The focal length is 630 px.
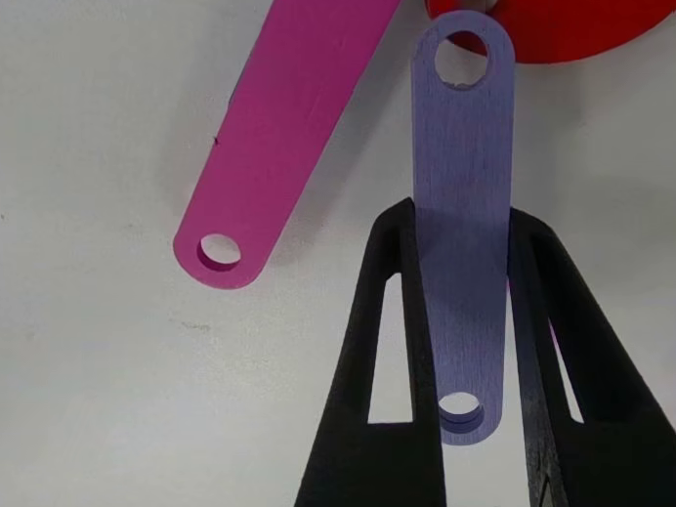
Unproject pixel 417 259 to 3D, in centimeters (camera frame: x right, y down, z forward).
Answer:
(1.4, 0.1, 10.8)

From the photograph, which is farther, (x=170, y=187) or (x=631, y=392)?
(x=170, y=187)

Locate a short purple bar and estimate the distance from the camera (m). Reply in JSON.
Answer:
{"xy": [463, 195], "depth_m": 0.113}

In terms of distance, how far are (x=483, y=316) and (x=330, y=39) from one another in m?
0.060

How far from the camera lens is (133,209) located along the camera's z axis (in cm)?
15.3

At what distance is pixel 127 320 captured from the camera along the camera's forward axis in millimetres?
170

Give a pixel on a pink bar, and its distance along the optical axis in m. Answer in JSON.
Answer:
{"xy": [306, 79], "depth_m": 0.119}

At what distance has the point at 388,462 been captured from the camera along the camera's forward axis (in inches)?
2.94

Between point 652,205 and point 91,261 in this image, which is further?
point 91,261

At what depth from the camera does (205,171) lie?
0.133 meters

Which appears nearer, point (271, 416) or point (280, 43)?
point (280, 43)

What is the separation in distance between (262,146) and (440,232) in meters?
0.039

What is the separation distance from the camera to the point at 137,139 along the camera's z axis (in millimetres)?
144

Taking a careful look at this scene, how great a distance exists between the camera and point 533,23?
0.113m

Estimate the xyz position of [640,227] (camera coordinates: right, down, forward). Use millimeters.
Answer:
(70, -6, 138)

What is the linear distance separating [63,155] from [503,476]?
0.477 ft

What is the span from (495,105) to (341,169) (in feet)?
0.145

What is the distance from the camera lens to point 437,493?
0.231 ft

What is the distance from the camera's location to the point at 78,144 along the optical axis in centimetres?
14.6
